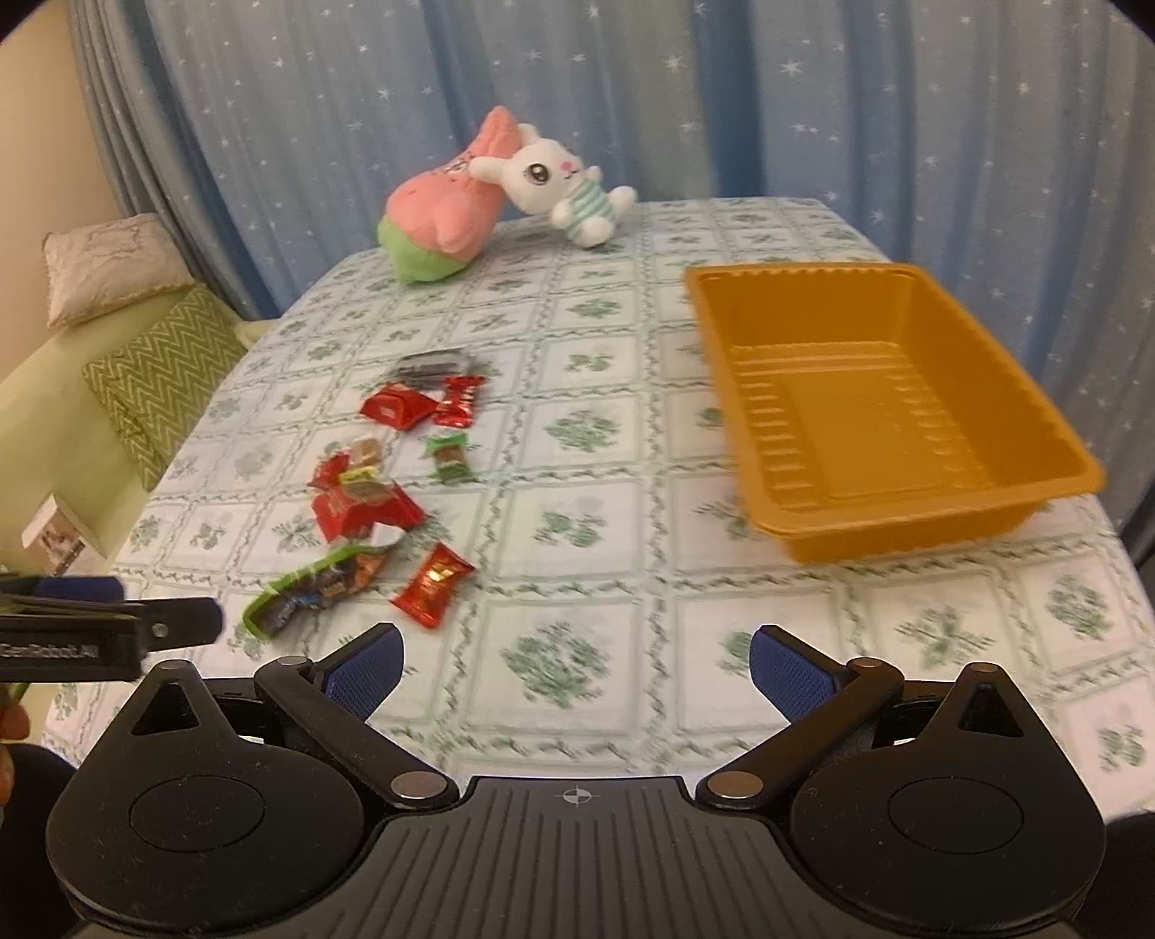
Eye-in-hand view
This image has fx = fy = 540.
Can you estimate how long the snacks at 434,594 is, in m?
0.044 meters
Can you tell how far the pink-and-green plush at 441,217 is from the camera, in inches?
20.9 inches
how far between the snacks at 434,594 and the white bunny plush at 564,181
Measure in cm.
50.8 centimeters
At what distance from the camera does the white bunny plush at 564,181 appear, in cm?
55.7 centimeters
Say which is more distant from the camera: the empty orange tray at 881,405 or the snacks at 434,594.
the empty orange tray
